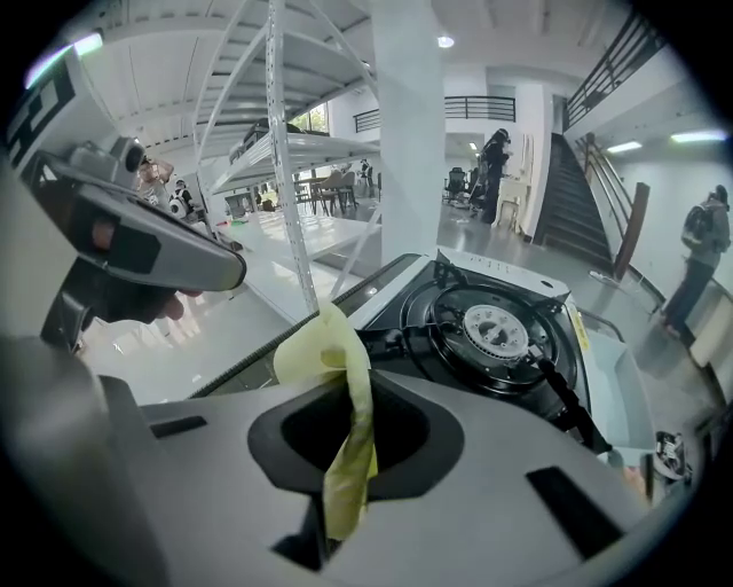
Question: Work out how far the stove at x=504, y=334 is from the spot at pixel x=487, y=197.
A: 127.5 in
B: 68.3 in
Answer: A: 127.5 in

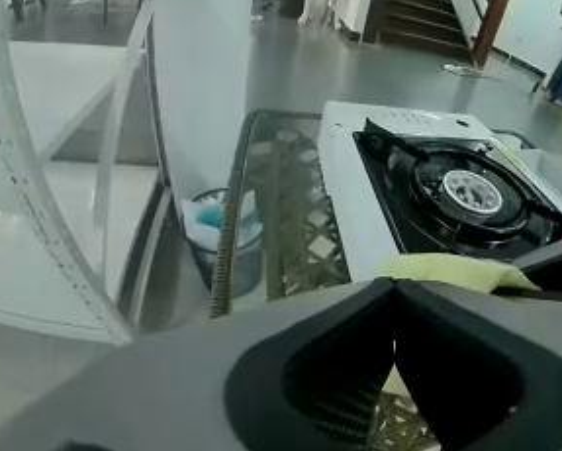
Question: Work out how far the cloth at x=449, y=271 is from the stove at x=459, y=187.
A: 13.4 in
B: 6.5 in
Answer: B: 6.5 in

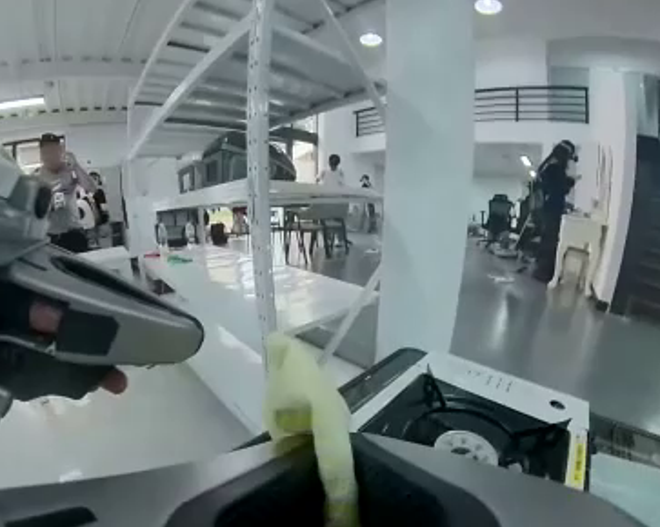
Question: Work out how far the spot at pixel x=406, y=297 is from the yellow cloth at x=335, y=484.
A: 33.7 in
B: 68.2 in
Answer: A: 33.7 in

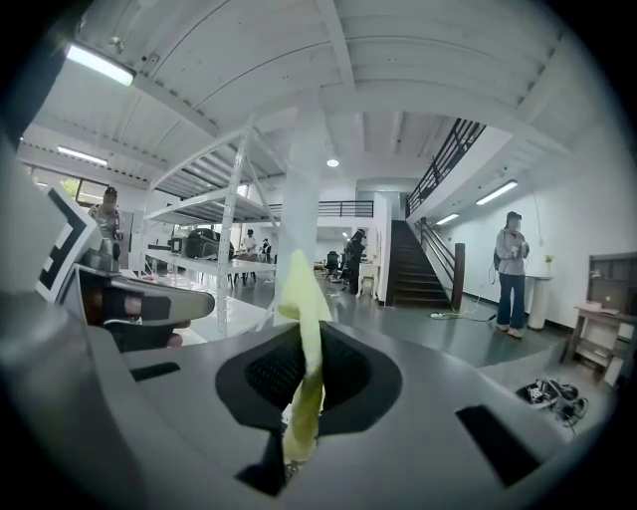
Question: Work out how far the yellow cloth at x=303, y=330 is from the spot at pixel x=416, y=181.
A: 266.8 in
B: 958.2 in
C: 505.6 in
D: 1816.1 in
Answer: A: 266.8 in

